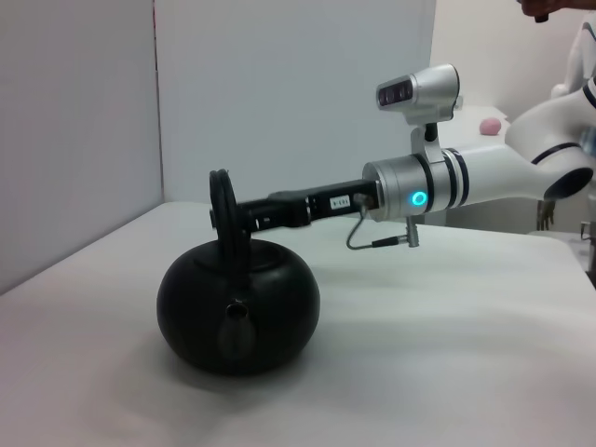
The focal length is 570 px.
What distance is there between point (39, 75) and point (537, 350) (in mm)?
559

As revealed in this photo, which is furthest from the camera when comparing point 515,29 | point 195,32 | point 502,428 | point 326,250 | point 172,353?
point 515,29

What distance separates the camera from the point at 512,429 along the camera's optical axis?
396 mm

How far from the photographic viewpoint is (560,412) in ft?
1.363

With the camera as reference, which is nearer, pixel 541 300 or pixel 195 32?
pixel 541 300

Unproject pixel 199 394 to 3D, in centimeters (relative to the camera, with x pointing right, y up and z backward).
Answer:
(-6.9, -12.7, -42.7)

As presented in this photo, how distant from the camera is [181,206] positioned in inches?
34.93

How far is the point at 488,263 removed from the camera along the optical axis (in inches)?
27.01

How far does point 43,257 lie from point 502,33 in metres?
2.152

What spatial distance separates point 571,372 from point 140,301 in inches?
15.59

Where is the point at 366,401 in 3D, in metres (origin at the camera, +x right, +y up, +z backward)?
(0.055, -0.131, -0.422)

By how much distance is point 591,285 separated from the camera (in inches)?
24.75

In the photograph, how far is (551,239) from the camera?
30.26 inches

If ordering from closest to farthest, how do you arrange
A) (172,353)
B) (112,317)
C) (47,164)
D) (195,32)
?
(172,353), (112,317), (47,164), (195,32)

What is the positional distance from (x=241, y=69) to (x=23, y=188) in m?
0.356

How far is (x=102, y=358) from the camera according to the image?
0.470 m

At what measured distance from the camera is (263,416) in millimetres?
403

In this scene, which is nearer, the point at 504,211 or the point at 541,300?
the point at 541,300

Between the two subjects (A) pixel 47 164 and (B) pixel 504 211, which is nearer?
(A) pixel 47 164

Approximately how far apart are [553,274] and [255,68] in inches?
18.77

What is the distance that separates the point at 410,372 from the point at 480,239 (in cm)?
35.4

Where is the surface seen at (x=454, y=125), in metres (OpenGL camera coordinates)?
(0.579, 0.356, -2.020)

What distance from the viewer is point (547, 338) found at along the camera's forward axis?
20.34 inches
